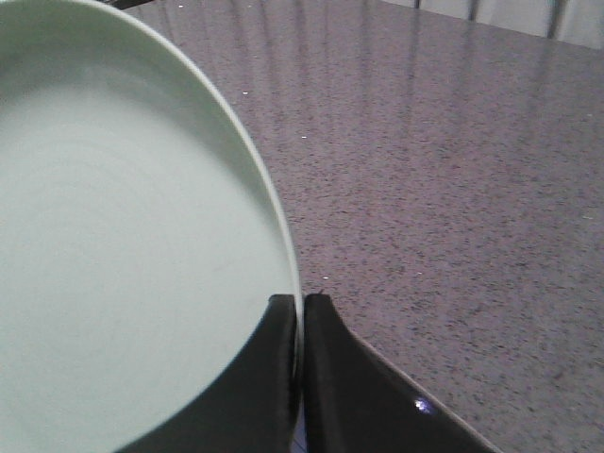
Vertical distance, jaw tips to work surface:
19.1 cm.
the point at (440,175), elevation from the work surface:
0.0 cm.
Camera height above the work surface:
29.1 cm.
